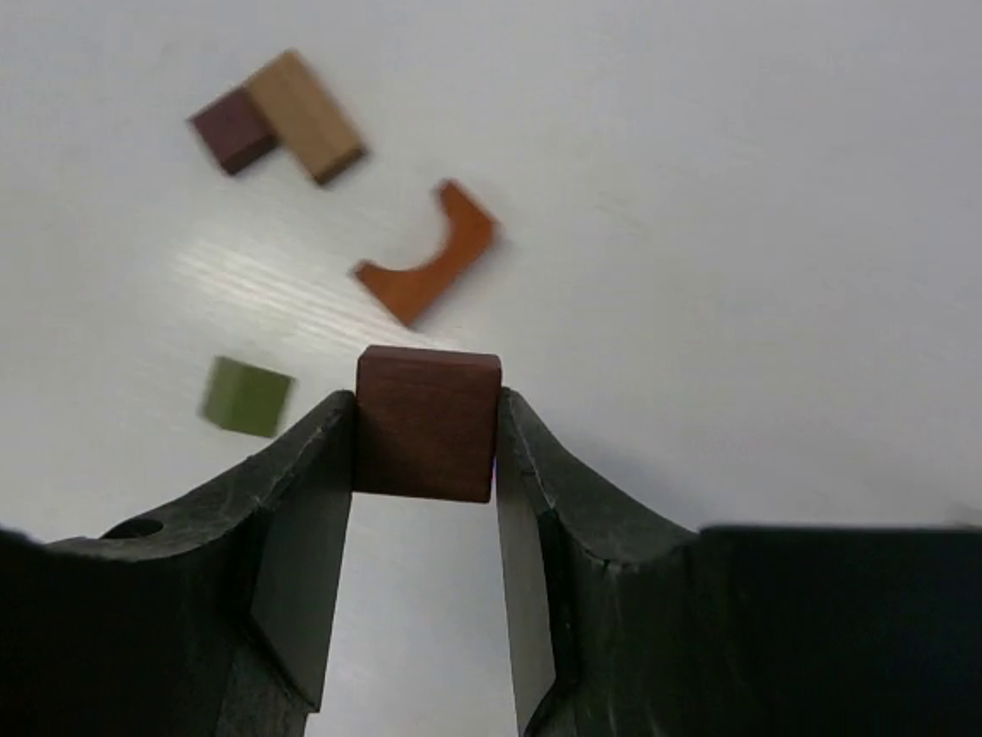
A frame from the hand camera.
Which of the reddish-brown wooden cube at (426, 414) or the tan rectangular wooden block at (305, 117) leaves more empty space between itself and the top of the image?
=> The reddish-brown wooden cube.
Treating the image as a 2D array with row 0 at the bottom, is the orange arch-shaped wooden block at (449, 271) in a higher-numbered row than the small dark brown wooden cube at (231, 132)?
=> No.
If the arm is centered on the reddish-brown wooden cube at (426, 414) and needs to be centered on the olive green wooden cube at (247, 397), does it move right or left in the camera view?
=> Left.
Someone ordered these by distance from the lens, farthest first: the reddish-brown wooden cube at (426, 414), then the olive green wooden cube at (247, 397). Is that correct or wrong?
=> Wrong.
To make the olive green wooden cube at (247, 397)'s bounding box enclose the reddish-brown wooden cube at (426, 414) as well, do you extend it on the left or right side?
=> Right.
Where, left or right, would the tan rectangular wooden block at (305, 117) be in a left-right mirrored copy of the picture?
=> Right.
